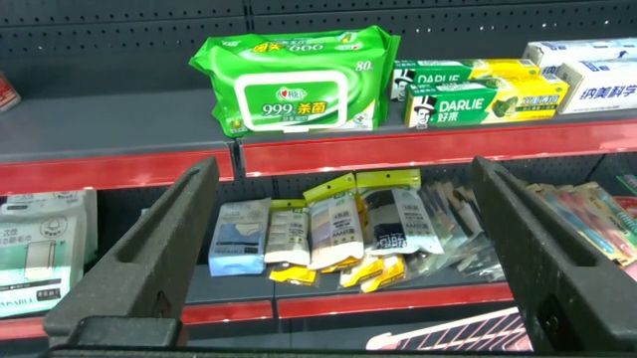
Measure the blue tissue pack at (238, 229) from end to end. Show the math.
True size ≈ 17.4 cm
Endpoints: (235, 275), (241, 202)
Size in the image = √((241 - 235)² + (275 - 202)²) = 73 px
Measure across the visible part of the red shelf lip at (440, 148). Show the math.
True size ≈ 4.0 cm
Endpoints: (439, 131), (441, 163)
Size in the image = √((441 - 439)² + (163 - 131)²) = 32 px
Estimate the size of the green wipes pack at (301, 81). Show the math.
True size ≈ 18.3 cm
Endpoints: (214, 88), (389, 76)
Size in the image = √((389 - 214)² + (88 - 76)²) = 175 px
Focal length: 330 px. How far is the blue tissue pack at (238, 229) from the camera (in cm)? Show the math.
Distance = focal length × true size / size in the image = 330 × 17.4 / 73 = 78.7 cm
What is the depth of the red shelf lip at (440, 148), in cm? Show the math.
Distance = focal length × true size / size in the image = 330 × 4.0 / 32 = 41.2 cm
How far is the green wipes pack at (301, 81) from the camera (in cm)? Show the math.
Distance = focal length × true size / size in the image = 330 × 18.3 / 175 = 34.5 cm
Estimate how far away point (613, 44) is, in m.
0.46
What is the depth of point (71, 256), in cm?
68.0
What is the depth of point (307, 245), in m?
0.76
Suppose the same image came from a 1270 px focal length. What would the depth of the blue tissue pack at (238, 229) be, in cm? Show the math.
Distance = focal length × true size / size in the image = 1270 × 17.4 / 73 = 302.7 cm
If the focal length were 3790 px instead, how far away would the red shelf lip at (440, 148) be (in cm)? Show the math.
Distance = focal length × true size / size in the image = 3790 × 4.0 / 32 = 473.8 cm
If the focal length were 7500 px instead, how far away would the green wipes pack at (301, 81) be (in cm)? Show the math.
Distance = focal length × true size / size in the image = 7500 × 18.3 / 175 = 784.3 cm
